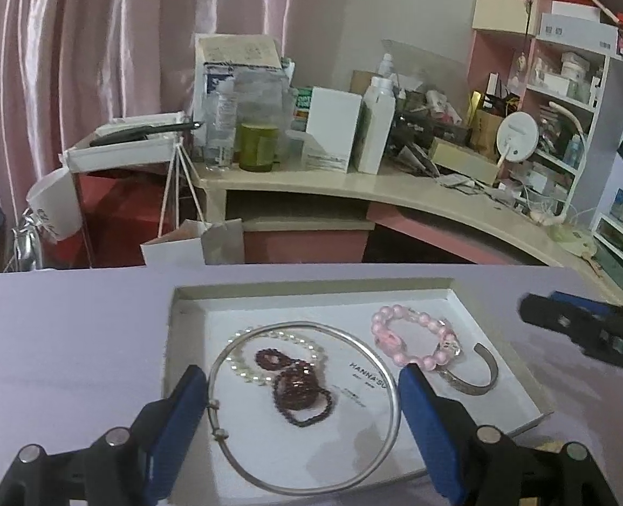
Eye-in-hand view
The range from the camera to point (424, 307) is 33.7 centimetres.
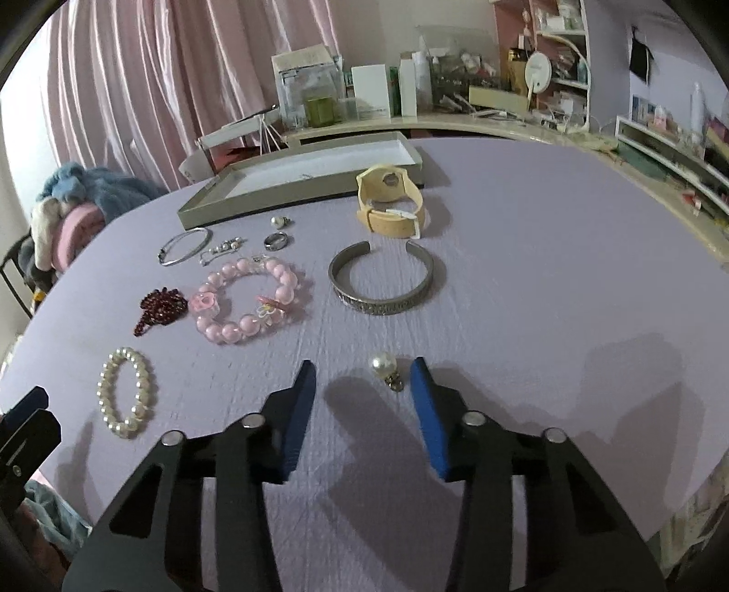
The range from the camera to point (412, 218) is 19.7 centimetres.
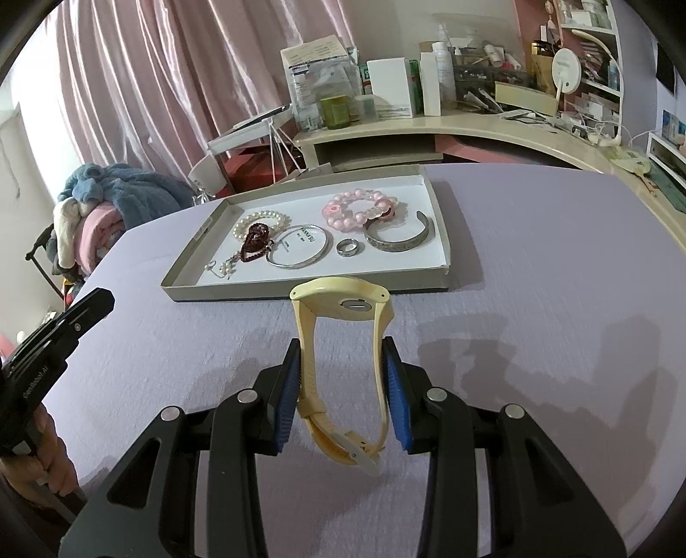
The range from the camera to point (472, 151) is 56.1 centimetres.
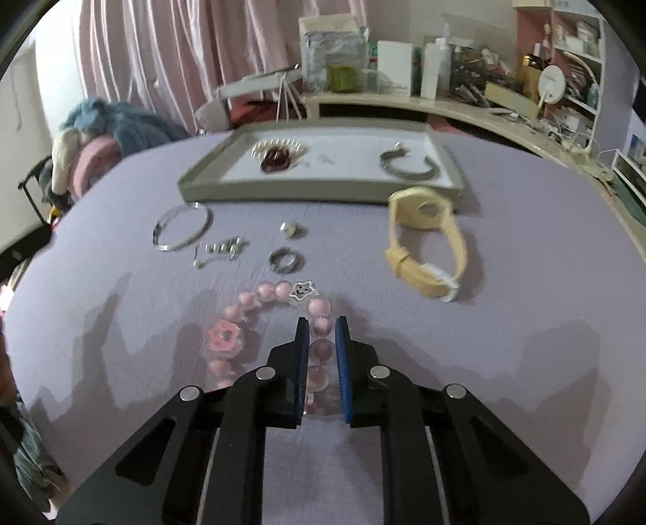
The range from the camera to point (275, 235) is 20.6 centimetres.
